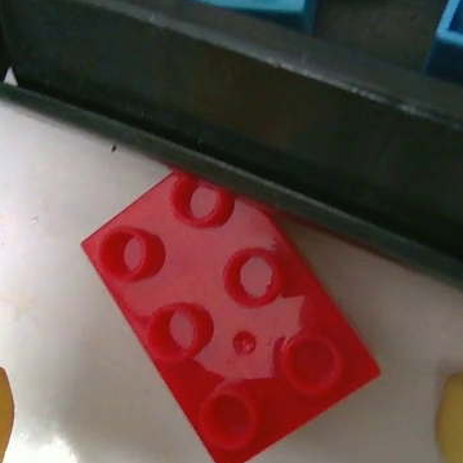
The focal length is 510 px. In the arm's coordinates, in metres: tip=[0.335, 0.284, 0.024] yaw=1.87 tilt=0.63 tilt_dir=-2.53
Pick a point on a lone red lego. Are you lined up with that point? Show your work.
Lone red lego: pixel (231, 320)
Going straight down, the gripper lands at: (229, 395)
Gap right in the picture: about 0.003 m
Gap up in the picture: about 0.015 m
Picture right, in the arm's axes = (cos(yaw), sin(yaw)) = (cos(1.87), sin(1.87)) = (-0.295, 0.956)
Picture up, in the arm's axes = (-sin(yaw), cos(yaw)) = (-0.956, -0.295)
Move = gap right * picture right + gap up * picture up = 0.003 * (-0.295, 0.956) + 0.015 * (-0.956, -0.295) = (-0.015, -0.002) m
Target = tip + move = (0.335, 0.284) + (-0.015, -0.002) = (0.320, 0.282) m
Distance to move = sqrt((-0.015)^2 + (-0.002)^2) = 0.015 m
Lined up (within 0.02 m)? 0.015 < 0.02, so yes
